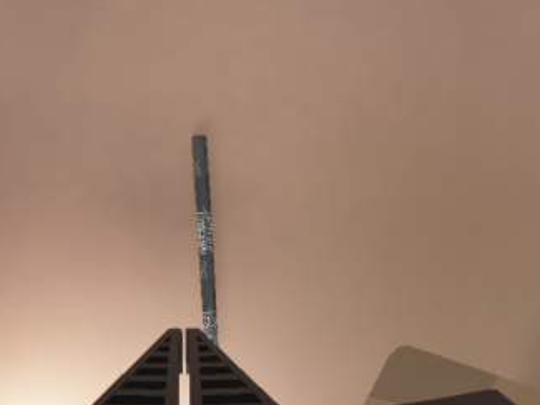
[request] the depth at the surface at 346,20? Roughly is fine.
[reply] Approx. 25 centimetres.
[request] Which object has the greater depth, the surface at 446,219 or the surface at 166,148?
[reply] The surface at 446,219.
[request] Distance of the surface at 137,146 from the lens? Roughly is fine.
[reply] Approx. 23 centimetres.
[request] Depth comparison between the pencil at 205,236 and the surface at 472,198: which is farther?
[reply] The surface at 472,198.
